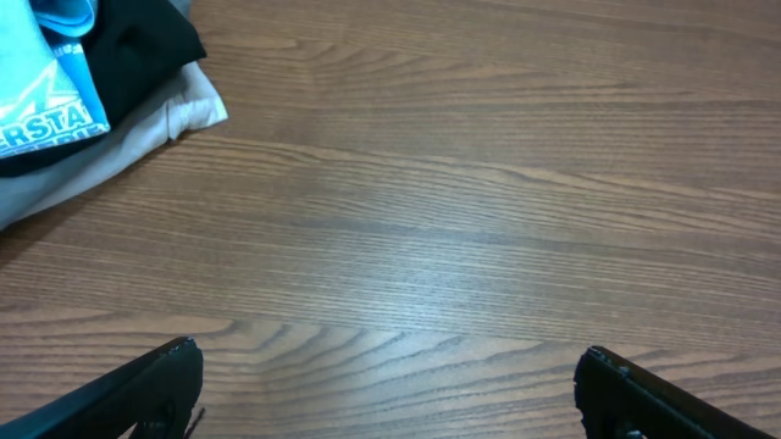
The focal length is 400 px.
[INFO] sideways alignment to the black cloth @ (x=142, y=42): 16.9 centimetres left.
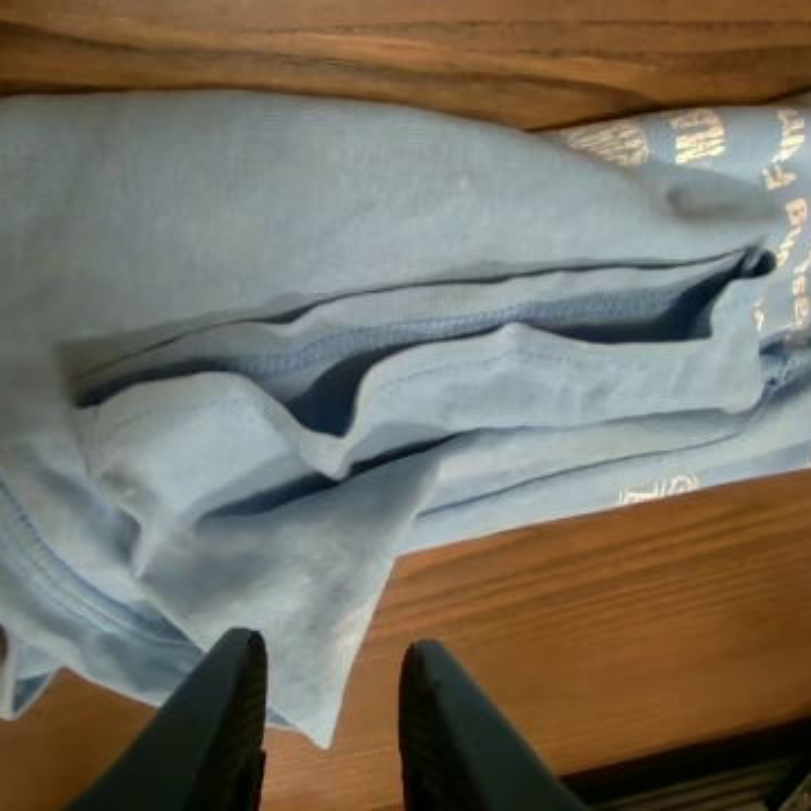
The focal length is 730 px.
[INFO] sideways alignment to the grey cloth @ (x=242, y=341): 2.2 centimetres left.
